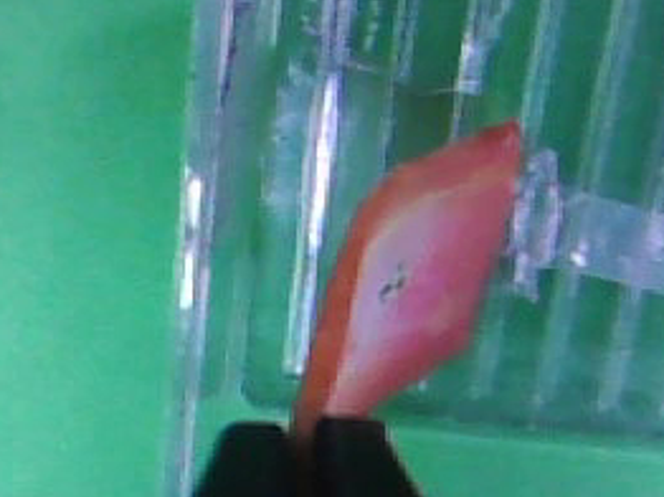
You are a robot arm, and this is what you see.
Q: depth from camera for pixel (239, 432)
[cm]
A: 11.4 centimetres
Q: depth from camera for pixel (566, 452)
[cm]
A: 22.6 centimetres
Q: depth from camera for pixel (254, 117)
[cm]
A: 20.0 centimetres
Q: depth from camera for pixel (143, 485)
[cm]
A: 23.0 centimetres
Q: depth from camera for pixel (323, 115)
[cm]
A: 20.0 centimetres
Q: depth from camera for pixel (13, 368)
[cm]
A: 22.0 centimetres
